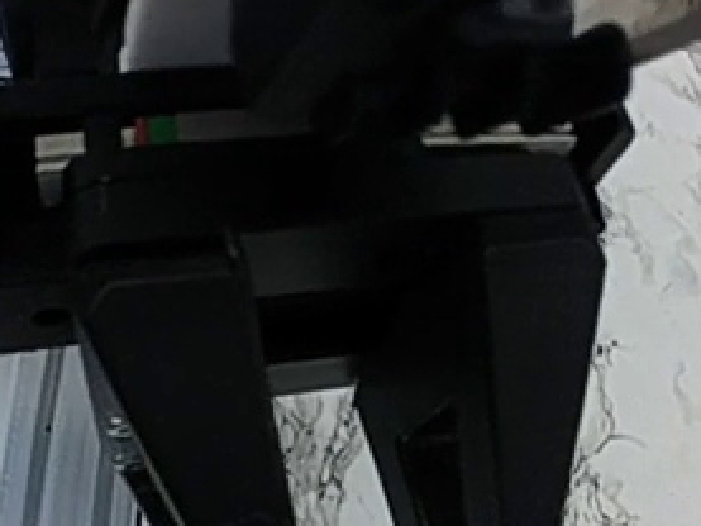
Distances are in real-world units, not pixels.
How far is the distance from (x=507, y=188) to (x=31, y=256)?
0.07 meters

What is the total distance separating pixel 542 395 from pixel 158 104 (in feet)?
0.21

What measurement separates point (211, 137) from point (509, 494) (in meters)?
0.06

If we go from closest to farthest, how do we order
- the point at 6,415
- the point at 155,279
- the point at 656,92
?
the point at 155,279
the point at 6,415
the point at 656,92

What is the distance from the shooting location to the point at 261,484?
100 millimetres

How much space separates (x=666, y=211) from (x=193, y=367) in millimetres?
440

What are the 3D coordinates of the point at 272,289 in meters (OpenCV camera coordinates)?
(-0.011, 0.004, 0.119)

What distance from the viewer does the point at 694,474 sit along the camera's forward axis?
0.39 m

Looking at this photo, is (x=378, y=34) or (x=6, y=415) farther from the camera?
(x=6, y=415)

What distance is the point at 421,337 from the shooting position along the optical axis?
131 mm

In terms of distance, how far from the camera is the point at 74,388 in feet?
1.21

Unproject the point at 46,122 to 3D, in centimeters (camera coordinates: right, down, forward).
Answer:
(-4.0, -1.8, 10.8)

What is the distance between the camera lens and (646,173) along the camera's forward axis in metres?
0.50

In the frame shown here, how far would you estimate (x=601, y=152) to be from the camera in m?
0.14

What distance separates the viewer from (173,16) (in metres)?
0.10

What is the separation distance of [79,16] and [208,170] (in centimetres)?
24.9

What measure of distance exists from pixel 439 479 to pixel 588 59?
0.08 metres

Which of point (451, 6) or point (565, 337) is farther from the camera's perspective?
point (565, 337)

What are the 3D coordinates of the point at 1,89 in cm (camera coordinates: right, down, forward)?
(-4.6, -2.3, 10.8)

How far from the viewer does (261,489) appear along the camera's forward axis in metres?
0.10

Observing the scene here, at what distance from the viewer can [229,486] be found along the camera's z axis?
99mm

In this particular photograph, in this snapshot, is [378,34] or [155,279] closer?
[378,34]

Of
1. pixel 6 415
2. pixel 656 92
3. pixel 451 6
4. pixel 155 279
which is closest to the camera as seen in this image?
pixel 451 6
